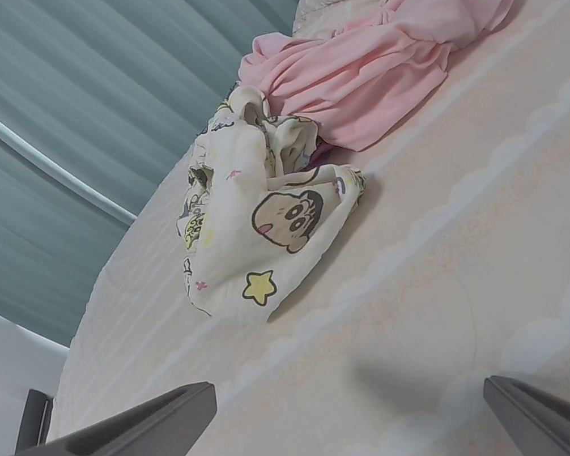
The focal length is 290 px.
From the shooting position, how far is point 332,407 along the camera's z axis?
126mm

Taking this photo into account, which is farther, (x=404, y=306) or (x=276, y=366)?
(x=276, y=366)

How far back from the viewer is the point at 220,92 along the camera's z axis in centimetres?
139.6

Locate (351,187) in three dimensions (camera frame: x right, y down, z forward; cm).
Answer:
(3.9, -2.4, 16.9)

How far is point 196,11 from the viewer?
3.859ft

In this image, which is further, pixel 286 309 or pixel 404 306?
pixel 286 309

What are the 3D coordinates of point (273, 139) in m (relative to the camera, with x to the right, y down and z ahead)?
(-0.009, -0.063, 0.208)

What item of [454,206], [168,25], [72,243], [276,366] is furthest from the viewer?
[72,243]

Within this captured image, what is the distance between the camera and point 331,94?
8.01 inches

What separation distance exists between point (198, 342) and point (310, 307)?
0.453ft

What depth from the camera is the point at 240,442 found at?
6.17 inches

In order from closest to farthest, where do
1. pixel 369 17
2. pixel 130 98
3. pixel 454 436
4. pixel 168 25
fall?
pixel 454 436 < pixel 369 17 < pixel 168 25 < pixel 130 98

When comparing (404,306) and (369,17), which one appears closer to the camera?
(404,306)

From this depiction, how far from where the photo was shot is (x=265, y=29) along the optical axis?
1270 millimetres

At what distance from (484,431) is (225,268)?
0.152 metres

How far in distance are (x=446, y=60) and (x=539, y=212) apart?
160 millimetres

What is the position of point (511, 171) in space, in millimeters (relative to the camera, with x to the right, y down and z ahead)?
(109, -29, 115)

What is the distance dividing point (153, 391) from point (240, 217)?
0.250 metres

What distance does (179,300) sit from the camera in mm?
346

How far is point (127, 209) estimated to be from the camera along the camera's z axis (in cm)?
165.1

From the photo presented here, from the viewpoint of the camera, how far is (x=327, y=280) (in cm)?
17.5

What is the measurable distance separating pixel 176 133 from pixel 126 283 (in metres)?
1.004

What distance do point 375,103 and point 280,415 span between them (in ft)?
0.716
